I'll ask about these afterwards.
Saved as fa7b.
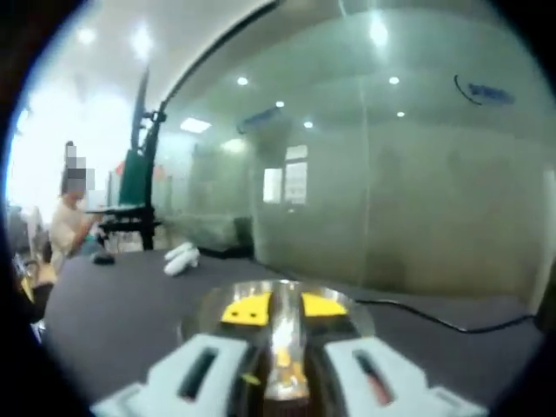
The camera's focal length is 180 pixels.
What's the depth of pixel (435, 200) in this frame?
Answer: approx. 31.2 cm
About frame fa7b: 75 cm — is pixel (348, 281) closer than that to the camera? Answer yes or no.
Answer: yes
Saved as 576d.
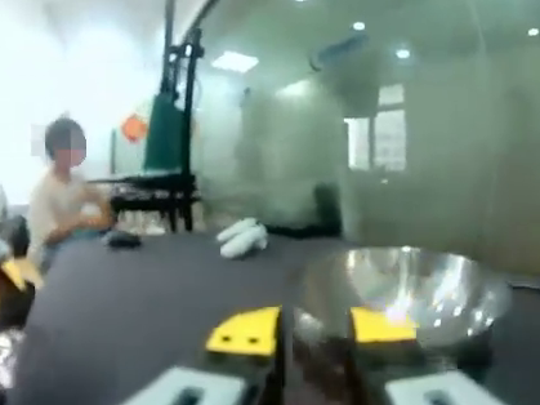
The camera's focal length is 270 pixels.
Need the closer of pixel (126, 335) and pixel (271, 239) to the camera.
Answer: pixel (126, 335)
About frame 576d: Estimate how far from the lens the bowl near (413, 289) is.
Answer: approx. 24.7 cm
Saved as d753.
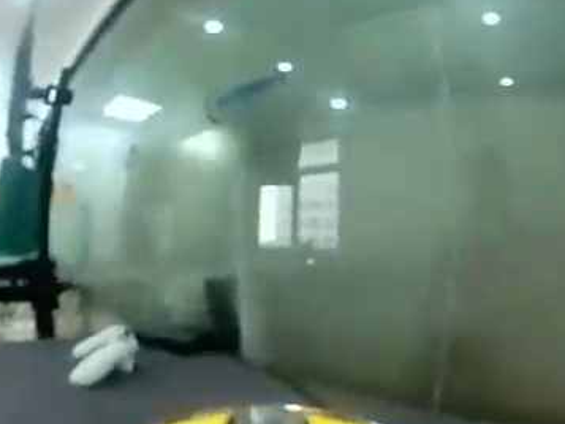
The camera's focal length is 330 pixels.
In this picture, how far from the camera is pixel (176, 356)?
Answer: approx. 56.8 cm
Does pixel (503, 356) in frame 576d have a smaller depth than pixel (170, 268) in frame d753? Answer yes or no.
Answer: yes
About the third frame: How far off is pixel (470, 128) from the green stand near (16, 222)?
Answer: approx. 97.2 cm
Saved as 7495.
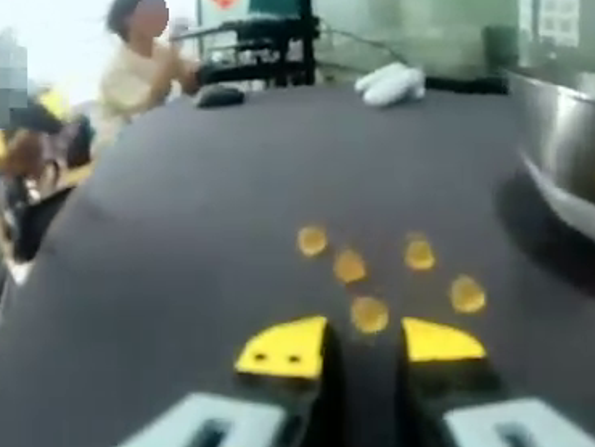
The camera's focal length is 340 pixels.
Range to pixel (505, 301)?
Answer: approx. 12.8 cm
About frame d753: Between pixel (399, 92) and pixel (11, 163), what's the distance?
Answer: approx. 84.6 cm
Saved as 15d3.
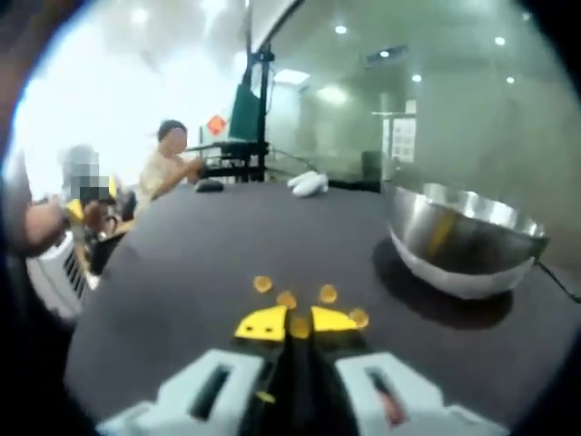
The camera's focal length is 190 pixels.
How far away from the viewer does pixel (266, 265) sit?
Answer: approx. 19.6 cm
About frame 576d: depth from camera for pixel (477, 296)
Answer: approx. 17.8 cm
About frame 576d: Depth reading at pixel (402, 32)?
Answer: approx. 48.3 cm
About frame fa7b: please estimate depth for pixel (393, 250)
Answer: approx. 38.3 cm
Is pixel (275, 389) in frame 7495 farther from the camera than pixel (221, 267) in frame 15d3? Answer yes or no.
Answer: no
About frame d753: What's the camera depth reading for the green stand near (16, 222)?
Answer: approx. 65.4 cm
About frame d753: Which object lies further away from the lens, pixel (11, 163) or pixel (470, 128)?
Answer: pixel (11, 163)
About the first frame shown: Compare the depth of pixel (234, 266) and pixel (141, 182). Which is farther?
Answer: pixel (141, 182)
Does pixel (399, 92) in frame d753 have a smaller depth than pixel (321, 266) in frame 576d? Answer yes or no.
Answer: no
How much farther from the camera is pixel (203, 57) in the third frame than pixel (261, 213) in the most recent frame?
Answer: 43.9 cm
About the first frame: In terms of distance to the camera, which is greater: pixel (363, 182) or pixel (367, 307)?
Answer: pixel (363, 182)
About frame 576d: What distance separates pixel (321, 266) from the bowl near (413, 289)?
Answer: approx. 10.3 cm
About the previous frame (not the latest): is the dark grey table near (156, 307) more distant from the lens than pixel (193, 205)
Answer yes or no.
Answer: no
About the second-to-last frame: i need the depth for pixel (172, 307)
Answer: approx. 15.4 cm
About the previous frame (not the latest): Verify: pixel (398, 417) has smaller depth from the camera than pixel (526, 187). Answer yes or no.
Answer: yes
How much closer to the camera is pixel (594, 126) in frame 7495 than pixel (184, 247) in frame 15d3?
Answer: 13.5 cm
